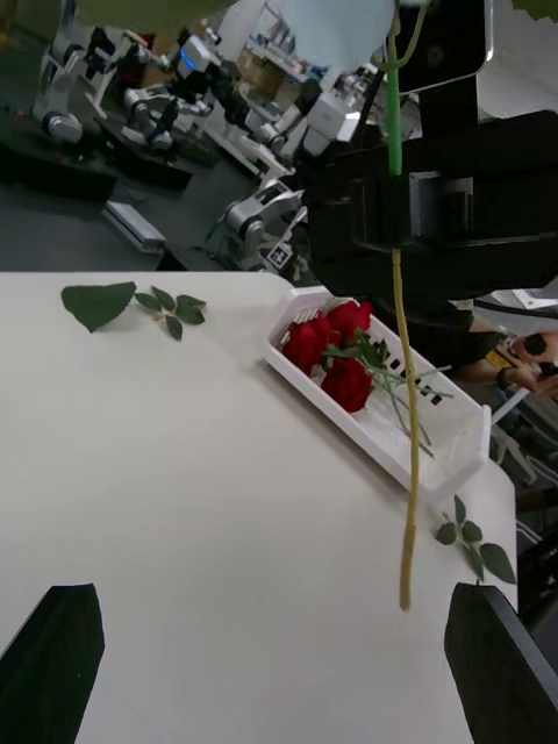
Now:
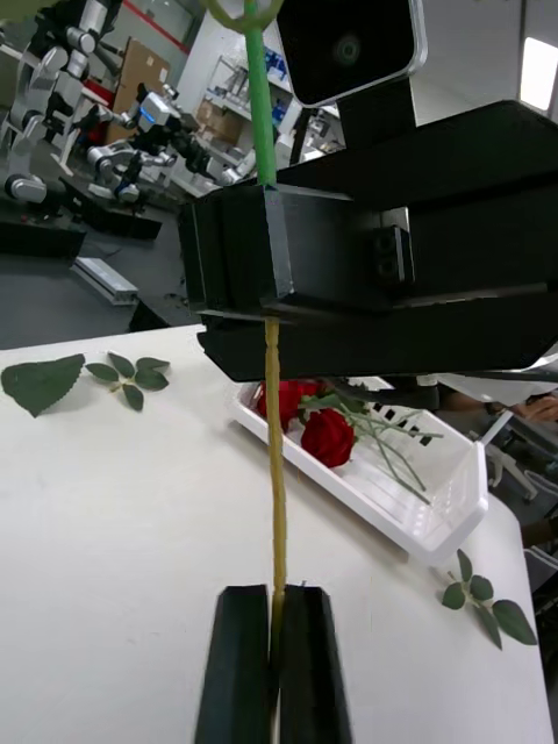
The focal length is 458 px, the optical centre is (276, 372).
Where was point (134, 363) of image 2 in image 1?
[174, 298]
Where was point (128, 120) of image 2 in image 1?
[167, 63]
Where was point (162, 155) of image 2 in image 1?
[198, 103]
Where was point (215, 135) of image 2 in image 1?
[253, 87]
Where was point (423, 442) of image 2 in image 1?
[434, 401]
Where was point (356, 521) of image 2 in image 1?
[365, 461]
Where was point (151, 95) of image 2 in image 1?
[193, 39]
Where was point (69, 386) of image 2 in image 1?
[121, 309]
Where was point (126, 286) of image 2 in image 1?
[154, 234]
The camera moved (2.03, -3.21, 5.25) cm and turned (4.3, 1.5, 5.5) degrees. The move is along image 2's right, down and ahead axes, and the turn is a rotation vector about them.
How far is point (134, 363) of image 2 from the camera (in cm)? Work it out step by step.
Match in image 1: (174, 298)
Lens distortion: small
Without the rotation = (174, 298) rotated by (-4.3, -1.5, -5.5) degrees = (157, 343)
Disparity in x = 157 - 134 = 23 px
Pixels from centre = 157 - 276 = -119 px
Depth = (focal length * move right - pixels from centre * move ahead) / disparity = (458 * 2.03 - (-119) * 5.25) / 23 = (929.74 - (-624.75)) / 23 = 1554.49 / 23 = 67.6 cm
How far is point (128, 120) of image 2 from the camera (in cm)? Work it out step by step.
Match in image 1: (167, 63)
Lens distortion: small
Without the rotation = (167, 63) rotated by (-4.3, -1.5, -5.5) degrees = (133, 120)
Disparity in x = 133 - 128 = 5 px, too small to triangulate
Depth by eye ≈ 359.6 cm
